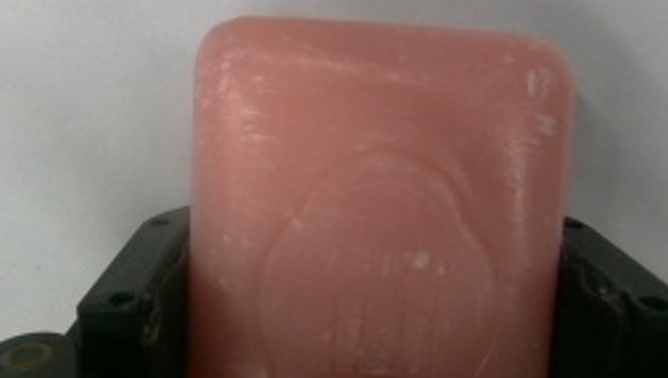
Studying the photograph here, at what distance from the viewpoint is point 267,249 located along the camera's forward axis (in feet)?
0.226

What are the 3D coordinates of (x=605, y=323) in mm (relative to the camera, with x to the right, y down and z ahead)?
(32, 16, 69)

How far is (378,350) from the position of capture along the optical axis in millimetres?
69

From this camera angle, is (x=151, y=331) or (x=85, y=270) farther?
(x=85, y=270)

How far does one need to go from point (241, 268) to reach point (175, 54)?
0.052 metres

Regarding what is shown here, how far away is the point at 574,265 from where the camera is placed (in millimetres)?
78

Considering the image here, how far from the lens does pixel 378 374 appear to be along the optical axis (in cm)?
6.9

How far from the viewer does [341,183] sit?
6.8cm

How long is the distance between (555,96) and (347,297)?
1.36 inches

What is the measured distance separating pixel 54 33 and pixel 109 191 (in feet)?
0.099

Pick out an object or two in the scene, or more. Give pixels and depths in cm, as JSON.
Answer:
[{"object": "pink soap bar", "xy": [378, 278], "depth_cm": 6.9}]

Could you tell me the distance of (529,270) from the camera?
0.234 feet

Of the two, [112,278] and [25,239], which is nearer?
[112,278]

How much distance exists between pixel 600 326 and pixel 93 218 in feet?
0.282

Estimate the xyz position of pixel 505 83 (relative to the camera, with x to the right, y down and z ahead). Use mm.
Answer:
(20, -12, 69)

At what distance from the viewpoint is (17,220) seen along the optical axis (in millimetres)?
105

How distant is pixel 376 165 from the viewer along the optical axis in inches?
2.69
